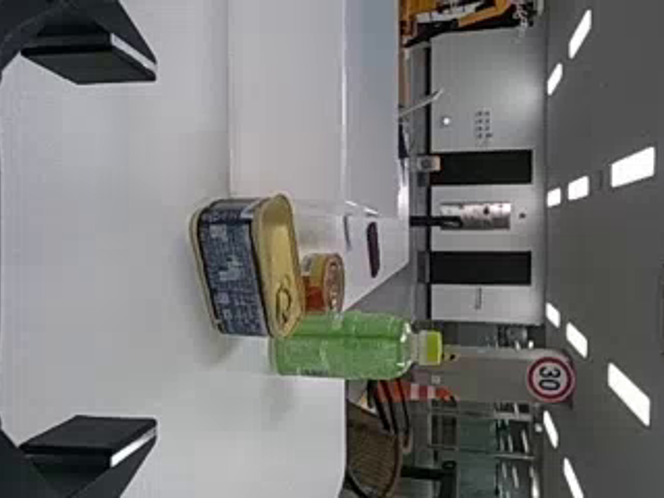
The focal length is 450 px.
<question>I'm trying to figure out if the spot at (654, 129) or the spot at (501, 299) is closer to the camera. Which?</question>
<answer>the spot at (654, 129)</answer>
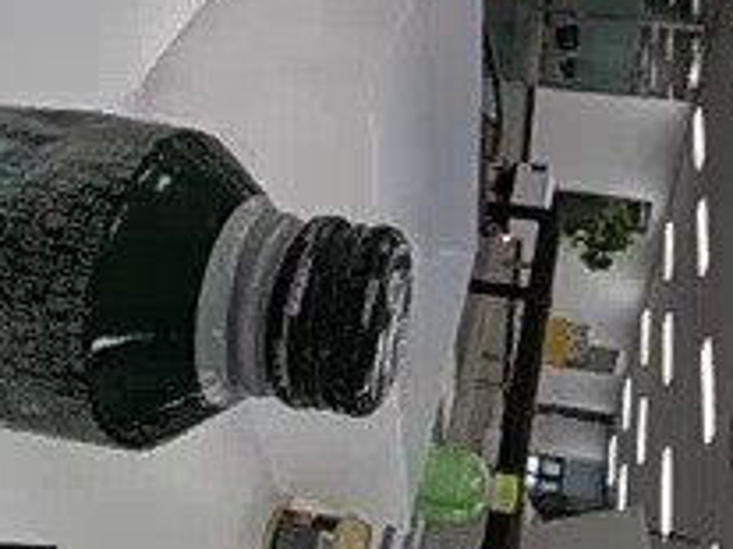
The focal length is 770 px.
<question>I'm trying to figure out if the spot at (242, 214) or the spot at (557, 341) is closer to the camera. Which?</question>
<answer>the spot at (242, 214)</answer>
